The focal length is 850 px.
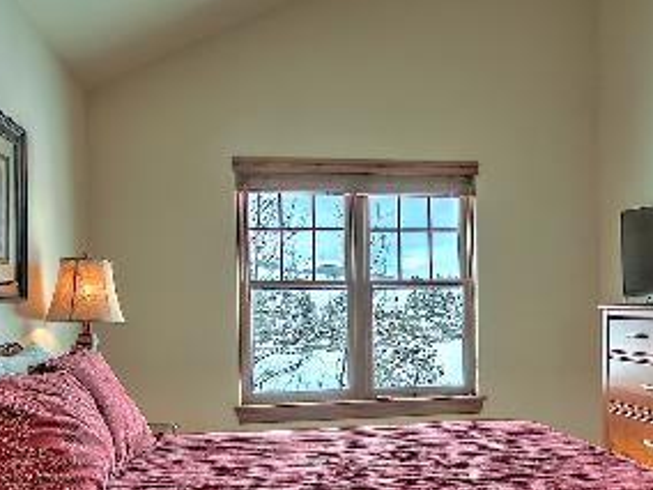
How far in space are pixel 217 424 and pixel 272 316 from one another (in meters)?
0.71

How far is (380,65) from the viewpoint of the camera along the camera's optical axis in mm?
5065

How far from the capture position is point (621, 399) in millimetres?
3904

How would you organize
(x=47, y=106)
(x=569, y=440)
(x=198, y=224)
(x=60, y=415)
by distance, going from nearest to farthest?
(x=60, y=415)
(x=569, y=440)
(x=47, y=106)
(x=198, y=224)

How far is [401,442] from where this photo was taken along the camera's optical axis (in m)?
2.76

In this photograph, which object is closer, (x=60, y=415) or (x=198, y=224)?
(x=60, y=415)

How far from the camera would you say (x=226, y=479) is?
2307mm

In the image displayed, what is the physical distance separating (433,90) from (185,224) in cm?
166

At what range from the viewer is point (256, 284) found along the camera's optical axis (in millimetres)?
5024

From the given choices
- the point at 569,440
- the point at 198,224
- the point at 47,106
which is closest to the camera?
the point at 569,440

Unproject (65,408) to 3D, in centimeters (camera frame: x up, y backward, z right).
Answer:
(-37, -193, -59)

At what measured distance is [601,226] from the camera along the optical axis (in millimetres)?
5162

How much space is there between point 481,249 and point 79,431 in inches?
141

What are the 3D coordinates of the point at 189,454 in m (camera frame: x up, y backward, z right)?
(-0.68, -2.72, -0.44)

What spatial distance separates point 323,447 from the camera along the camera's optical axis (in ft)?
8.96

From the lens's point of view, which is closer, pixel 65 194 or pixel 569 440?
pixel 569 440

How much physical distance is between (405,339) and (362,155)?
1.14 metres

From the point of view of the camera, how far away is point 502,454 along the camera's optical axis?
2.52 m

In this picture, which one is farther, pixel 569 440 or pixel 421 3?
pixel 421 3

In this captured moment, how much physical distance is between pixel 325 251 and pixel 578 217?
61.7 inches

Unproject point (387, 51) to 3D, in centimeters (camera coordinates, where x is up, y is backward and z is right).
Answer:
(113, -509, 36)

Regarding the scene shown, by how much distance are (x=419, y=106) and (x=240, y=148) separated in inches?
42.7

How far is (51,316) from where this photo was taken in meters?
3.73
